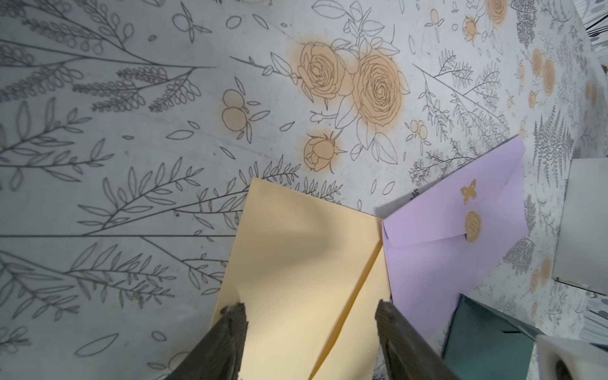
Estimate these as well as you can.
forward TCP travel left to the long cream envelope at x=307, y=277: 2.0 centimeters.
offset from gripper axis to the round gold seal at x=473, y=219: 15.0 centimeters to the right and 2.1 centimeters down.
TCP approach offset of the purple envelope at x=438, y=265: 6.5 centimeters.
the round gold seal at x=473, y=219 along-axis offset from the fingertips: 9.9 centimeters.
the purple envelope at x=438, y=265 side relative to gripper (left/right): Right.
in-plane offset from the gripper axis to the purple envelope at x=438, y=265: 10.4 centimeters to the right and 3.9 centimeters down.
